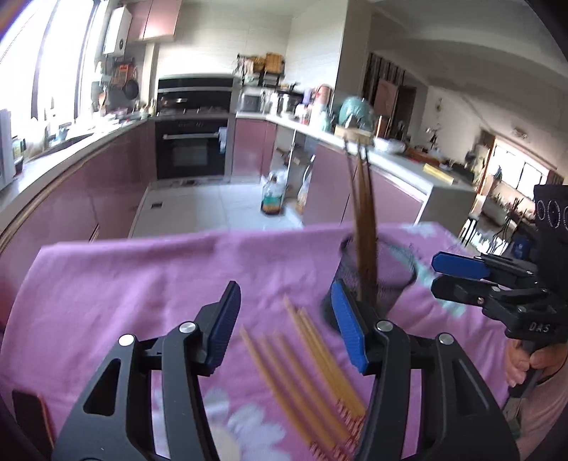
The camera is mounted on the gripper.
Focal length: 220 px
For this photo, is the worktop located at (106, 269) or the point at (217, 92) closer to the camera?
the worktop located at (106, 269)
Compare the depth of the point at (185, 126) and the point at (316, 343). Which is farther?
the point at (185, 126)
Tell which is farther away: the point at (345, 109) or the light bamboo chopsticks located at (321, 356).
the point at (345, 109)
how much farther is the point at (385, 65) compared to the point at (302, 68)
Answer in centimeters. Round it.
~75 cm
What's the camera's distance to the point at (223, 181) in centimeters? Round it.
~219 cm
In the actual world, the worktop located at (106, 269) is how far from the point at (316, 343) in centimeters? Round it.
~28 cm
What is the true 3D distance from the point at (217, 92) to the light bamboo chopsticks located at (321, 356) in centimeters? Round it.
~251 cm
